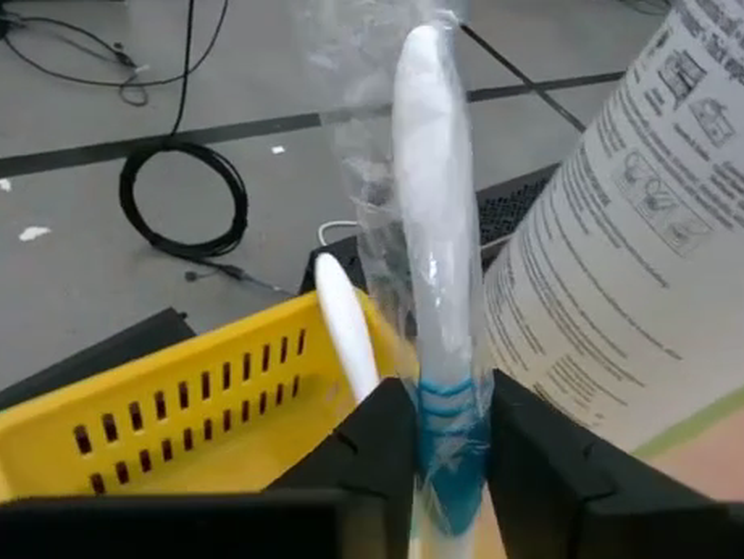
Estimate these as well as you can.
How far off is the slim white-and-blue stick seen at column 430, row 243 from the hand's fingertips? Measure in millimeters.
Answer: My estimate: 33 millimeters.
